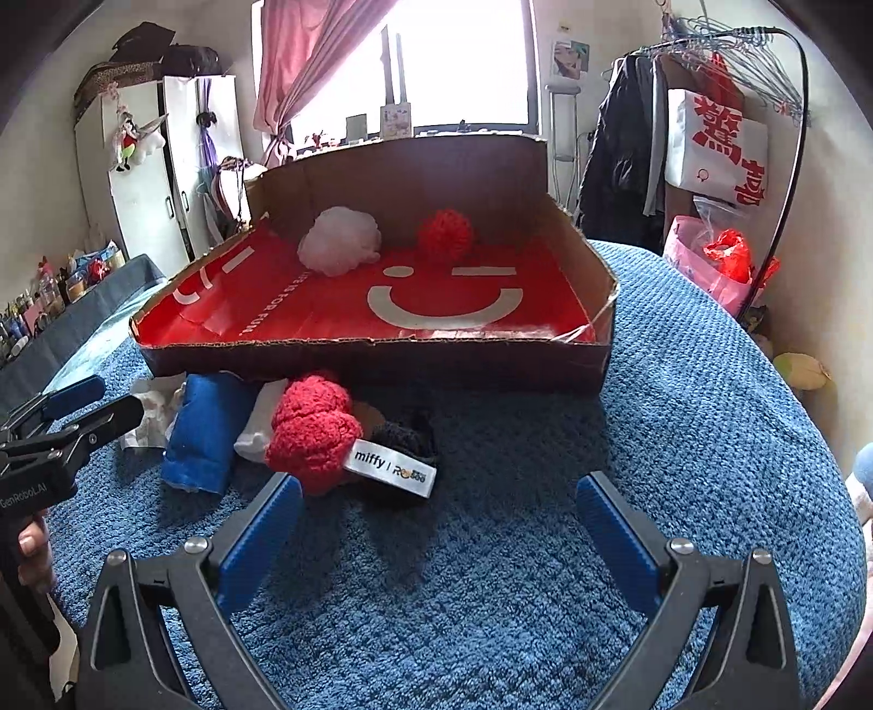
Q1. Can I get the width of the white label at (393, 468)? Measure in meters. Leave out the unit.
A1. 0.013

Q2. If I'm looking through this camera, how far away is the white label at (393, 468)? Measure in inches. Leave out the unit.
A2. 4.8

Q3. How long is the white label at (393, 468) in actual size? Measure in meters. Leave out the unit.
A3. 0.035

